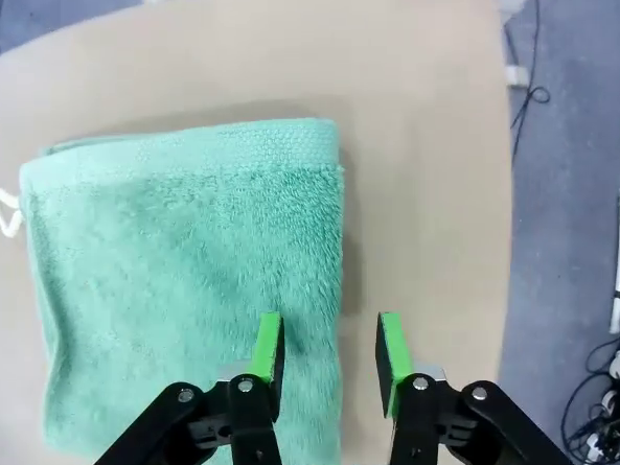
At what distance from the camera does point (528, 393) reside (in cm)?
105.4

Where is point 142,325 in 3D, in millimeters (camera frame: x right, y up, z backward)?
(-77, -43, -160)

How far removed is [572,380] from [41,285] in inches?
57.61

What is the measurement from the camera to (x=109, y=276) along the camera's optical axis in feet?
0.532

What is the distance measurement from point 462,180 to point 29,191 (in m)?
0.219

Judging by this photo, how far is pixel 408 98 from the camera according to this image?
6.51 inches

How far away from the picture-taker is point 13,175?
0.616 feet

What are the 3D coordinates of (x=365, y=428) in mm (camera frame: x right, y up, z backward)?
(29, -106, -184)

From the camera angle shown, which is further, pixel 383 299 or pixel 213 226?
pixel 383 299

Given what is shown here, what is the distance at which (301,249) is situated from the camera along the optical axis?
0.470 feet

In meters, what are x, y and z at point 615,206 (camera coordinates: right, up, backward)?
(1.017, 0.092, -0.970)

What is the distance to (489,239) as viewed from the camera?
169 millimetres

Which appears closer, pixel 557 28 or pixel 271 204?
pixel 271 204

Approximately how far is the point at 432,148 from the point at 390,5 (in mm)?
76

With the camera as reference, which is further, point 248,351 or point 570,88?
point 570,88

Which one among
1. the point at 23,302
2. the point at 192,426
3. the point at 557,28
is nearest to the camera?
the point at 192,426

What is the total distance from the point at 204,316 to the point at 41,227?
10.3cm

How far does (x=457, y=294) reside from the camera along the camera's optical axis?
17.3 cm

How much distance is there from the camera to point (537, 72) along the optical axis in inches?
37.71

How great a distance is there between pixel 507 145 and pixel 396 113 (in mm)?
57

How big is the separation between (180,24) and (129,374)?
18.2 centimetres

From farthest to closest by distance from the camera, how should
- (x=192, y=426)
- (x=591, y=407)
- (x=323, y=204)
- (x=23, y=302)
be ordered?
1. (x=591, y=407)
2. (x=23, y=302)
3. (x=323, y=204)
4. (x=192, y=426)

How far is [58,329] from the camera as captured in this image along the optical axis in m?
0.167
